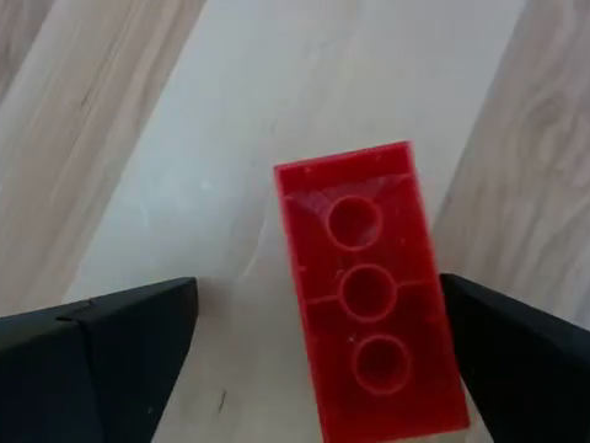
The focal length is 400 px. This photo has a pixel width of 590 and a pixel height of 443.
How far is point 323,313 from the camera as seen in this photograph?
0.08 meters

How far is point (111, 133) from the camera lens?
10.9cm

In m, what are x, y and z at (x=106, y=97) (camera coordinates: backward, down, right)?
(-0.110, -0.035, -0.053)

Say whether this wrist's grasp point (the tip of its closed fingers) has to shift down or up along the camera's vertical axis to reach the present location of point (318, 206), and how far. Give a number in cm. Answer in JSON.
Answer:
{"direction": "up", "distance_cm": 2.3}

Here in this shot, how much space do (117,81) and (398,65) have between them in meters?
0.08

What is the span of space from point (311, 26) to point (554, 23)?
0.212 feet

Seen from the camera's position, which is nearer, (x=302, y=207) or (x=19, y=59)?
(x=302, y=207)

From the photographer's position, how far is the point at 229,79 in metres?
0.11

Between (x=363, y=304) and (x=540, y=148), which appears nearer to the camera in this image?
(x=363, y=304)

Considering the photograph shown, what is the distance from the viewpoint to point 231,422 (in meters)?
0.10

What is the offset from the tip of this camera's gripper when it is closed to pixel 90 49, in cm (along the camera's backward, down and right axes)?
(-0.1, -6.9, -6.5)

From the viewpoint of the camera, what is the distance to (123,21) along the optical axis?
111 millimetres

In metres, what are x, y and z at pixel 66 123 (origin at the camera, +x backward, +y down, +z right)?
(-0.109, -0.027, -0.064)

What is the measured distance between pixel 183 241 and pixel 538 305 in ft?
0.31

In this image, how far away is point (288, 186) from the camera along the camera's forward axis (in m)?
0.09

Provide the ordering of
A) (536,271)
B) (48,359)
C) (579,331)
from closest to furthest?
(48,359) < (579,331) < (536,271)

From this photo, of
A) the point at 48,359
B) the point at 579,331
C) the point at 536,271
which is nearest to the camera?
the point at 48,359

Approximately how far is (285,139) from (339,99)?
0.02 metres

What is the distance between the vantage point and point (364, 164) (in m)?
0.09

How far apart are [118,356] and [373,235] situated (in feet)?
0.18

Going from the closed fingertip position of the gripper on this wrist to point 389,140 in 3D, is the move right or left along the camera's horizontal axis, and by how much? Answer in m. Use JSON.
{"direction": "right", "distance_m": 0.018}

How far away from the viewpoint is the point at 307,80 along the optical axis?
108 mm

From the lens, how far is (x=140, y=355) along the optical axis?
72 millimetres

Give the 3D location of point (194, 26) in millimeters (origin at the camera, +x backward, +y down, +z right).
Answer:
(-110, -54, -28)

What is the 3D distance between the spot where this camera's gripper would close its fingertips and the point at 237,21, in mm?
79

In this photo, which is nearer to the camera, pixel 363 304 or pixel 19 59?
pixel 363 304
